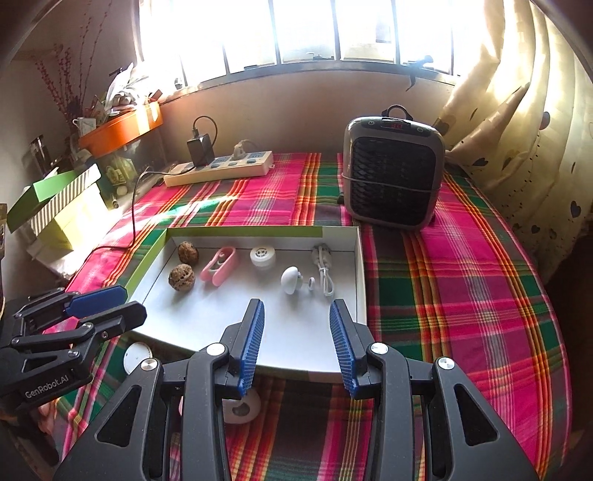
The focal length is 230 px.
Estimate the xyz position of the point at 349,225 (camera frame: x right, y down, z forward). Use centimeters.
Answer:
(6.9, -2.9, 28.3)

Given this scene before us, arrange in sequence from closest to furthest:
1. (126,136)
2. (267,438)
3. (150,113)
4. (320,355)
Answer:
(267,438) < (320,355) < (126,136) < (150,113)

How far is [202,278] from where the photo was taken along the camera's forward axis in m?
0.231

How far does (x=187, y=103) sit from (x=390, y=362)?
2.293 feet

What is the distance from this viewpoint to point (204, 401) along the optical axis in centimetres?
5.2

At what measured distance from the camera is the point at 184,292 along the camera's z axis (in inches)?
9.10

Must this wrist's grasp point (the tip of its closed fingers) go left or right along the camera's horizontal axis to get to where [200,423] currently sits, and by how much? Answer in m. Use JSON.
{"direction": "left", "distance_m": 0.026}

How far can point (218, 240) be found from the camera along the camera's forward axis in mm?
266

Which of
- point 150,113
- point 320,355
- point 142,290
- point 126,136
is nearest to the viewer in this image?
point 320,355

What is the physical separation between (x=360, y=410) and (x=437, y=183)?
0.755 feet

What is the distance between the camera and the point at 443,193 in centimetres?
33.2

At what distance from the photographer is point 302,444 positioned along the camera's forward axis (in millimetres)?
119

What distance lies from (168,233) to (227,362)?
0.813 ft

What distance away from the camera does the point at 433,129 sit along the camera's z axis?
18.5cm

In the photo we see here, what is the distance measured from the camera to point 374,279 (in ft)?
0.724

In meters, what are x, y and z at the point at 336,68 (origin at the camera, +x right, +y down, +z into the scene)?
(0.093, -0.400, 0.384)

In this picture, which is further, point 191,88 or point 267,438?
point 191,88

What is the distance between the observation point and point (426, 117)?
0.397m

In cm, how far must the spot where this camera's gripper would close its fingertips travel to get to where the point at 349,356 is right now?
5.7

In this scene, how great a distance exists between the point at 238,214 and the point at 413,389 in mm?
313

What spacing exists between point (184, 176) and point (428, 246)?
1.570ft

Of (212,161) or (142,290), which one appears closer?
(142,290)

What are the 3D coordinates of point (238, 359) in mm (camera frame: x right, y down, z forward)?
(-20, 40, 74)

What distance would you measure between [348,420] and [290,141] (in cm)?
56.2

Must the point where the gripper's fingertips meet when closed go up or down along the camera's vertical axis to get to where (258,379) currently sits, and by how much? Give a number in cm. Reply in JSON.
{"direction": "down", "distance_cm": 6.8}

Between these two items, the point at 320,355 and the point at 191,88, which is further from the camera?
the point at 191,88

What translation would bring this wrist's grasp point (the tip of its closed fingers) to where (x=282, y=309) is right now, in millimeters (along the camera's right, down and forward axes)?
(-12, 20, 78)
